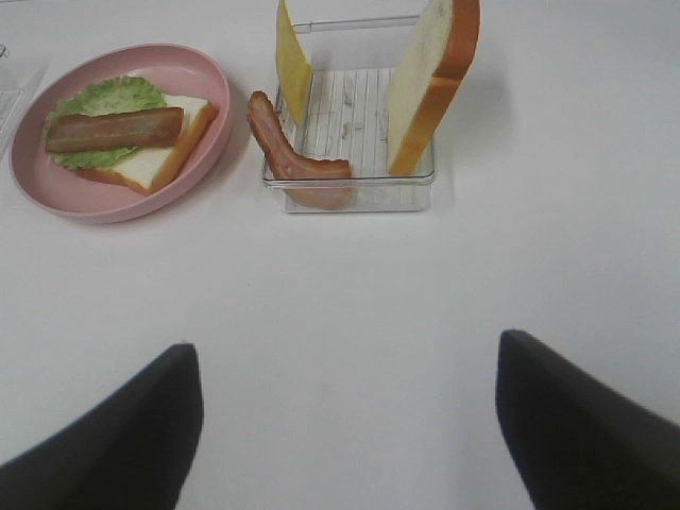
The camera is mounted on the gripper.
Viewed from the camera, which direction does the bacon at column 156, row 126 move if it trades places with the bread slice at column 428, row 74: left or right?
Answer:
right
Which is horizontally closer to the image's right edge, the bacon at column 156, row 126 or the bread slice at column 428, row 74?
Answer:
the bread slice
